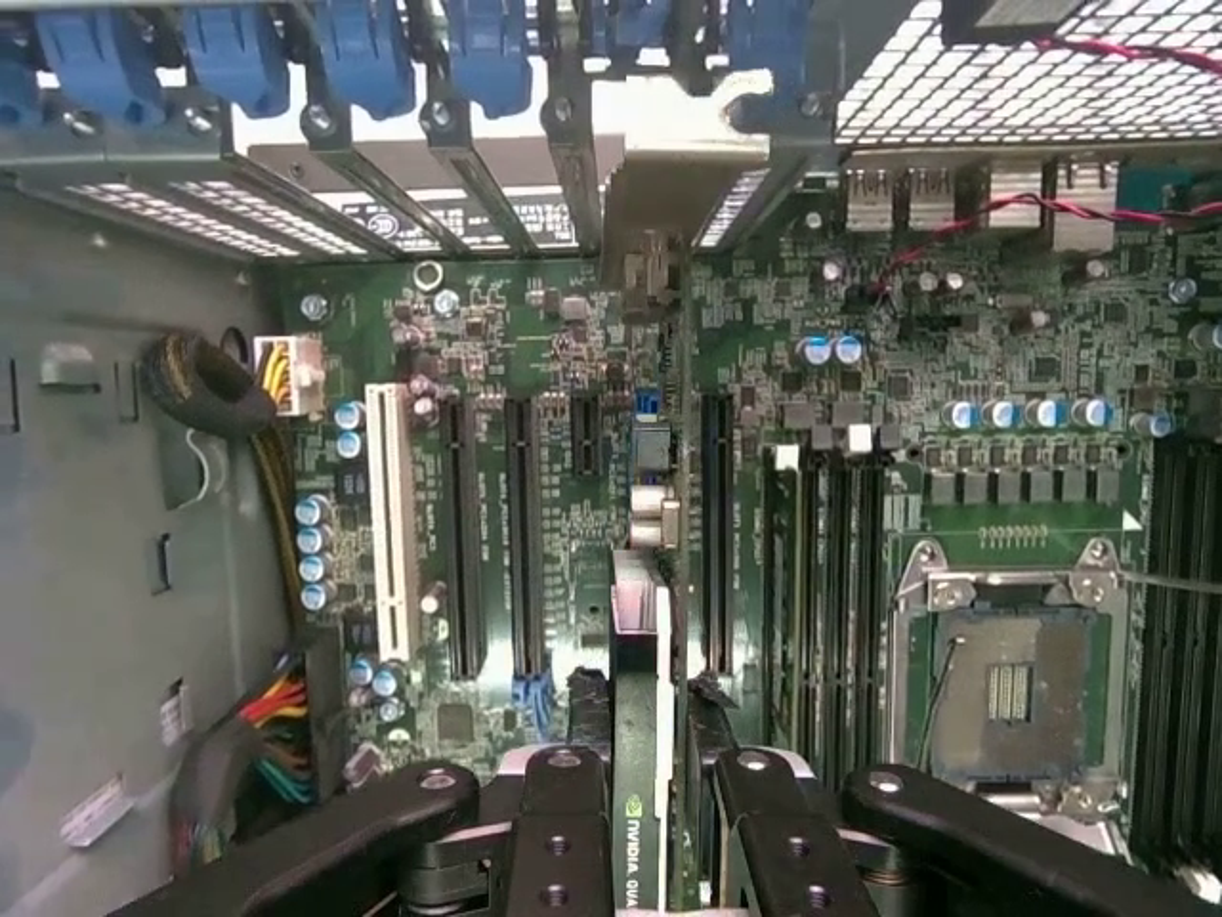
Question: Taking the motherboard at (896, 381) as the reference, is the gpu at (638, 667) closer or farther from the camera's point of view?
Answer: closer

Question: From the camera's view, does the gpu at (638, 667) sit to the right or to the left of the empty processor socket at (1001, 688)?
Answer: left

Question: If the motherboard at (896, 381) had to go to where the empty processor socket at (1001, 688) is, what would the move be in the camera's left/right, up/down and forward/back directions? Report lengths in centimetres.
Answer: right 3.9, down 10.0 and forward 1.0

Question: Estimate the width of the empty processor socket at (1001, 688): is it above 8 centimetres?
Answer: no

